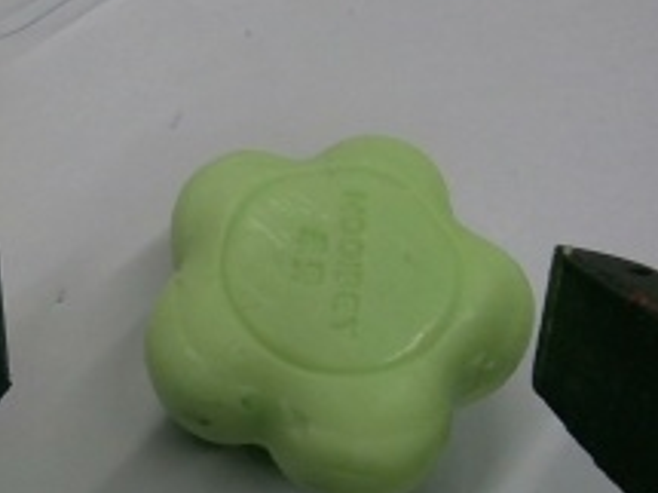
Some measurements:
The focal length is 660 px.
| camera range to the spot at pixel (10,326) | 130 mm. |
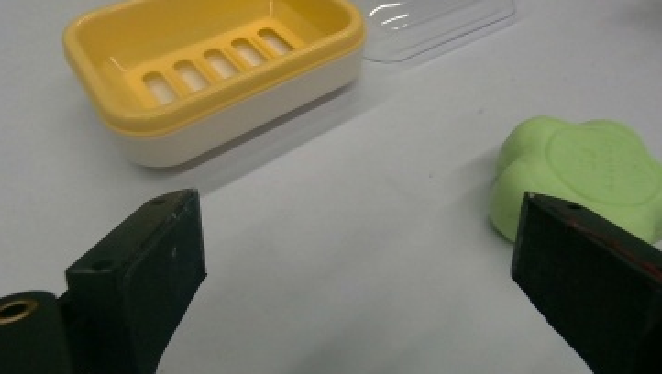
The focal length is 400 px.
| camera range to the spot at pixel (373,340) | 139 mm. |
